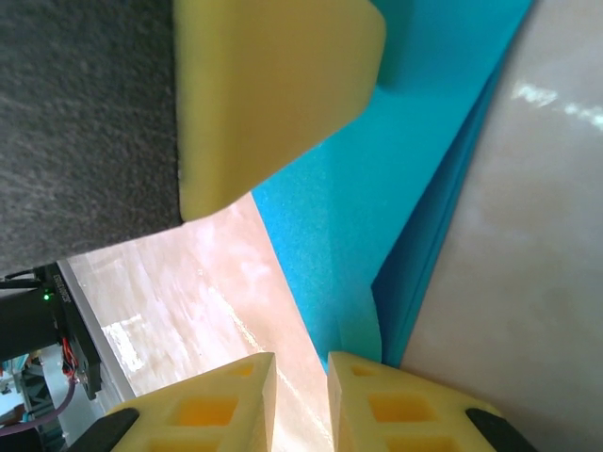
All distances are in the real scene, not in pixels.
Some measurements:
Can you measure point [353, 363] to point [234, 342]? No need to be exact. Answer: around 7 cm
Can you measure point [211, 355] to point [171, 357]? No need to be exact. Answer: around 5 cm
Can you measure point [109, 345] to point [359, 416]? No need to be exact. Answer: around 29 cm
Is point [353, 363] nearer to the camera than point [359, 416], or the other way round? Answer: point [359, 416]
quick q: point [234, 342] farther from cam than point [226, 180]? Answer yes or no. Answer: yes
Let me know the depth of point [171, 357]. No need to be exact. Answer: around 19 cm
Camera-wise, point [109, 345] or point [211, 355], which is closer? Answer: point [211, 355]
